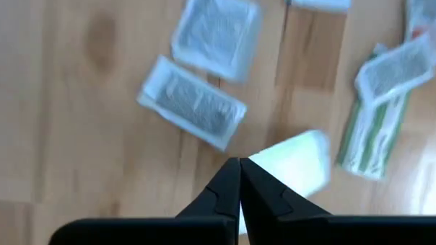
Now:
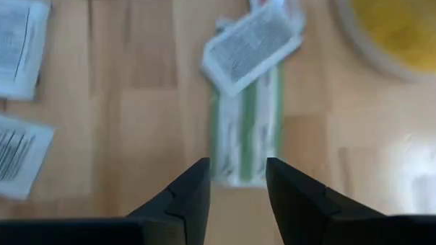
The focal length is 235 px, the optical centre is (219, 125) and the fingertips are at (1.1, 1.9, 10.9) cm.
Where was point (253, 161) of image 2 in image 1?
[369, 159]
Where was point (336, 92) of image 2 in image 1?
out of view
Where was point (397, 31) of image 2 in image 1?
out of view
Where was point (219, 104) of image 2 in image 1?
[358, 112]
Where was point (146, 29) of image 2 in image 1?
[321, 42]
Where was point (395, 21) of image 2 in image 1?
out of view
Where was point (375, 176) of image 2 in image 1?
out of view
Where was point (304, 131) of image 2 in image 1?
[409, 145]
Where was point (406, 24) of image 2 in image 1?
out of view
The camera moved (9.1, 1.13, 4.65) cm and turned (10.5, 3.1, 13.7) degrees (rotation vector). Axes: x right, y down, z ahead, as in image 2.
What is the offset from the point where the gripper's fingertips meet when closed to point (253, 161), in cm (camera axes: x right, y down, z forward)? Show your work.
In image 1: (369, 159)
Lens distortion: small
With the camera's turn undone = (369, 159) rotated by (-10.5, -3.1, -13.7) degrees = (365, 167)
Shift in x = 365 - 253 = 112 px
Pixels from centre = 365 - 219 = 146 px
Depth = (focal length * move right - pixels from centre * move ahead) / shift = (235 * 9.1 - 146 * 4.65) / 112 = (2138.5 - 678.9) / 112 = 1459.6 / 112 = 13.0 cm
Right of the camera = (x - centre x) * depth / focal length = (253 - 219) * 13.0 / 235 = 1.9 cm
Down from the camera = (y - centre y) * depth / focal length = (161 - 125) * 13.0 / 235 = 2.0 cm
Offset = (right, down, depth) - fingertips = (1.9, 2.0, 13.0) - (1.1, 1.9, 10.9) = (0.8, 0.1, 2.1) cm
Would the fingertips close on that exact spot? no
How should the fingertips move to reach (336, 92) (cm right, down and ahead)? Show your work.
In image 1: out of view, so can't triangulate
Depth ≈ 14.6 cm
Right of the camera = (x - centre x) * depth / focal length = (336 - 219) * 14.6 / 235 = 7.3 cm
Down from the camera = (y - centre y) * depth / focal length = (92 - 125) * 14.6 / 235 = -2.1 cm
Offset = (right, down, depth) - fingertips = (7.3, -2.1, 14.6) - (1.1, 1.9, 10.9) = (6.2, -4.0, 3.7) cm
Would the fingertips close on that exact spot? no
